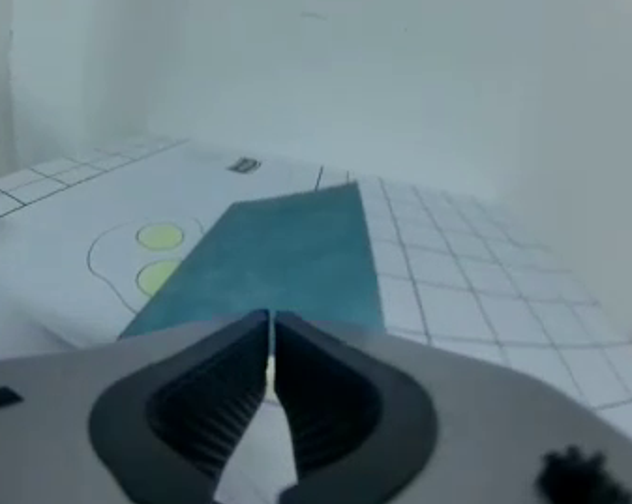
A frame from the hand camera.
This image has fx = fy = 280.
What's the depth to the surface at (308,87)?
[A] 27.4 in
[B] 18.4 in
B
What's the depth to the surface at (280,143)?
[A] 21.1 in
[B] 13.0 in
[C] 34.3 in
A
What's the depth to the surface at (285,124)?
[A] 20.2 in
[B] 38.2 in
A
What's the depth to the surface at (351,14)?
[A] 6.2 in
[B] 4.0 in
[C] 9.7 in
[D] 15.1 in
D
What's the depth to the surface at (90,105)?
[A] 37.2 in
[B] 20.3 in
B
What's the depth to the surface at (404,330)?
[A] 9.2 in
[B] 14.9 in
A
